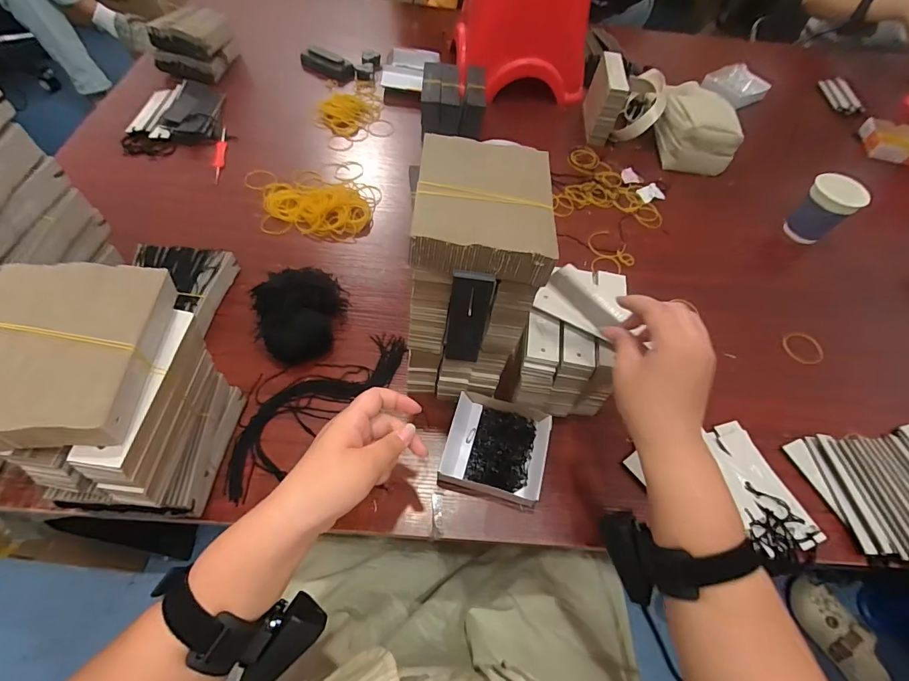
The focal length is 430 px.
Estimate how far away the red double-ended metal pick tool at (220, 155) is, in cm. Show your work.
Edges: (223, 127), (215, 182)
Actual size across the view: about 9.1 cm
Apparent size = sqrt((223 - 215)^2 + (182 - 127)^2) = 56 px
Depth = focal length * actual size / apparent size = 430 * 9.1 / 56 = 69.9 cm
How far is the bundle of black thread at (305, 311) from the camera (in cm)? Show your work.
Edges: (289, 267), (289, 367)
Actual size across the view: about 12.0 cm
Apparent size = 367 - 267 = 100 px
Depth = focal length * actual size / apparent size = 430 * 12.0 / 100 = 51.6 cm
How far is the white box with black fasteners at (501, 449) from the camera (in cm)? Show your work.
Edges: (446, 437), (545, 463)
Actual size across the view: about 11.1 cm
Apparent size = sqrt((545 - 446)^2 + (463 - 437)^2) = 102 px
Depth = focal length * actual size / apparent size = 430 * 11.1 / 102 = 46.8 cm
